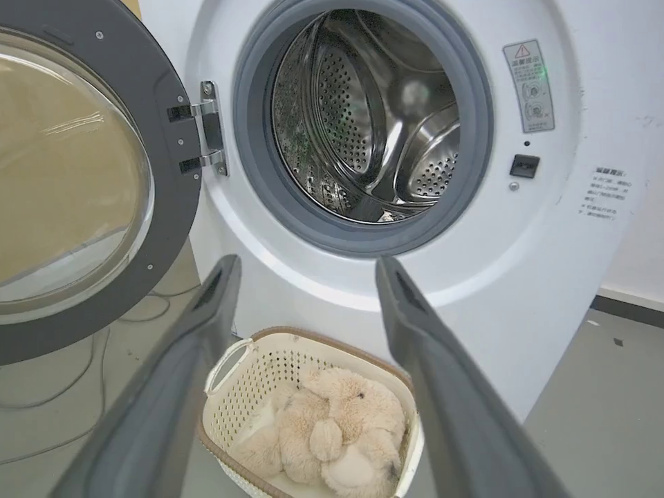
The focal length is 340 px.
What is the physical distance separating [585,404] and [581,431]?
0.065 metres

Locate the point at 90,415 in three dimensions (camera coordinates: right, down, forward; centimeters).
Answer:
(-46.0, 32.0, 60.1)

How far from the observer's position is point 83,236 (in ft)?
1.203

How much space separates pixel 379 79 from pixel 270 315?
0.536m

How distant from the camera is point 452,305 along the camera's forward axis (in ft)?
1.457

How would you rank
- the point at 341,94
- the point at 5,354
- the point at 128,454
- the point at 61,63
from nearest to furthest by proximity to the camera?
the point at 128,454 < the point at 61,63 < the point at 5,354 < the point at 341,94

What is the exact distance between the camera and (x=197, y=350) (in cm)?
7.5

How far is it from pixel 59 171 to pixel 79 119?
0.199 ft

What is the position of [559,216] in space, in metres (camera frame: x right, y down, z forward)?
(0.216, -0.031, 0.340)

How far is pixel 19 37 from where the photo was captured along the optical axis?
0.939ft

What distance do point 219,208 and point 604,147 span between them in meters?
0.492

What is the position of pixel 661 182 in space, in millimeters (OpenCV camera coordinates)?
(648, -132, 696)

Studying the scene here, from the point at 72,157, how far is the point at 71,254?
4.35 inches

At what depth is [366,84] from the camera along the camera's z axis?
737mm

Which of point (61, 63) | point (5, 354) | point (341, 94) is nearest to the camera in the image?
point (61, 63)

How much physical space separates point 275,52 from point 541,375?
52.5cm

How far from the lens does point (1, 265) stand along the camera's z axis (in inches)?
12.54

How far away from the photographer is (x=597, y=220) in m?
0.326

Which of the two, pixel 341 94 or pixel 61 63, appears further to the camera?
pixel 341 94

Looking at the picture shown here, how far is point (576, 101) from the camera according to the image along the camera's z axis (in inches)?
11.75

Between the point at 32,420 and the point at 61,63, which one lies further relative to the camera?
the point at 32,420

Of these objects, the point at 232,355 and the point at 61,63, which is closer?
the point at 61,63

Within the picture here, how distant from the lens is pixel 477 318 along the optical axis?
0.437 meters
